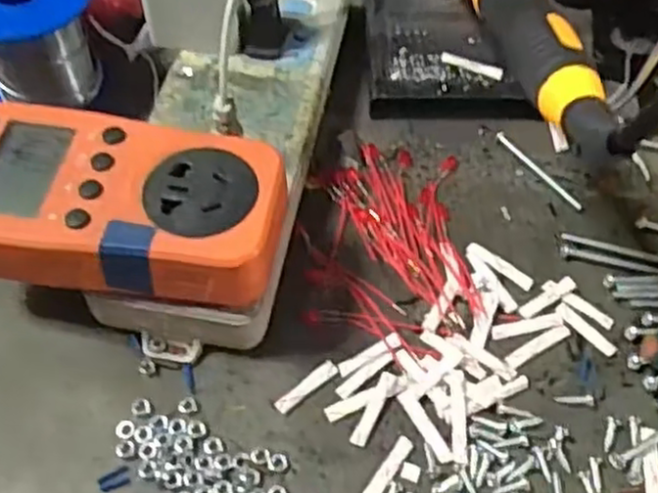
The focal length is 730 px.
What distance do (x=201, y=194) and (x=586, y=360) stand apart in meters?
0.173

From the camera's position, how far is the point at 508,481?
27.5 cm

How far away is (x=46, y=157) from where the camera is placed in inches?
10.98

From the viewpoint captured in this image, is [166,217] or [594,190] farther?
[594,190]

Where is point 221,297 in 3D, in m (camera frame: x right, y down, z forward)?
(-0.039, 0.019, 0.268)

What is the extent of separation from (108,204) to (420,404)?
0.469 ft

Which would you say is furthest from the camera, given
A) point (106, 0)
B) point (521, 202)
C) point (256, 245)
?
point (106, 0)

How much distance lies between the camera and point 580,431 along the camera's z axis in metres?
0.288

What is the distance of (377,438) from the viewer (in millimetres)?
284

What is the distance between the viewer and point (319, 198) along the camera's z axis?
34.9 cm

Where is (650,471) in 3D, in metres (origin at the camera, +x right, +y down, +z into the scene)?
(0.122, 0.086, 0.280)

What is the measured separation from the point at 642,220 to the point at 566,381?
0.315 feet

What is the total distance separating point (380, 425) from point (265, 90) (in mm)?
164

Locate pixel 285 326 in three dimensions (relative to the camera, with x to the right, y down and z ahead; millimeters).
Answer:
(-19, 34, 312)

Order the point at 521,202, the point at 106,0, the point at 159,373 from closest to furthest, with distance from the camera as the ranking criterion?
the point at 159,373, the point at 521,202, the point at 106,0

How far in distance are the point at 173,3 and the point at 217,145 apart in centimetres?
10.2

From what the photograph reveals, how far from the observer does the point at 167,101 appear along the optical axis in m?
0.342

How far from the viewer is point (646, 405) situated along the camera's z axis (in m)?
0.295

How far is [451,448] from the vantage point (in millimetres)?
281

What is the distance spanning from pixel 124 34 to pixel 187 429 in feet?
0.747

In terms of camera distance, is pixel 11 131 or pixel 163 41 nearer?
pixel 11 131

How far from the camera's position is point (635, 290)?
0.324 meters
